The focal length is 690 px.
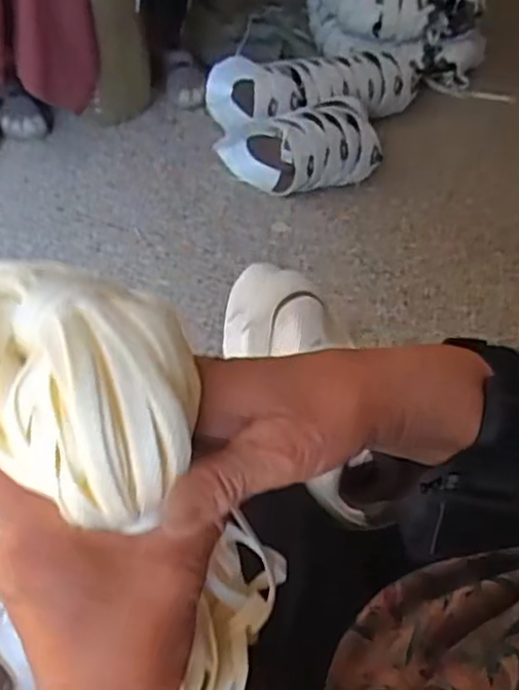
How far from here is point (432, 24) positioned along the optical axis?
1774mm

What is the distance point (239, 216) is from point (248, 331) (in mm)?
903

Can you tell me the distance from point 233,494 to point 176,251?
1.134 metres

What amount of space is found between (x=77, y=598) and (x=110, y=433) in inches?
2.60

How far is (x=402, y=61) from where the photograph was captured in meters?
1.740

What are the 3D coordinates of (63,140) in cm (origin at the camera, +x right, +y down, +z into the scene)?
(-42.6, -42.7, 157.9)

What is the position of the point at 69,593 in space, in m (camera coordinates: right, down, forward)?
(-0.069, 0.091, 0.237)

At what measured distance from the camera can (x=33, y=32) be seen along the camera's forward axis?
1.456 metres

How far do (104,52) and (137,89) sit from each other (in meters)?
0.127

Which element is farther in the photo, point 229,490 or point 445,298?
point 445,298

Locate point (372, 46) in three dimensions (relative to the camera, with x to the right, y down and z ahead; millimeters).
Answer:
(263, -675, 1733)

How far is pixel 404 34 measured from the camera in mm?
1797

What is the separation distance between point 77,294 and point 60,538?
0.088 metres

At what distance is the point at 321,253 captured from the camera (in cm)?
139.3

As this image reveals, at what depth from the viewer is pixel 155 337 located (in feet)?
0.785

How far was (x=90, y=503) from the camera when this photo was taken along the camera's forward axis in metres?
0.234

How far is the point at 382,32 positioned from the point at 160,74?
0.545 meters

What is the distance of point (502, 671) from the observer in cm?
27.4

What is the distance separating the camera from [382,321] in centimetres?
125.9
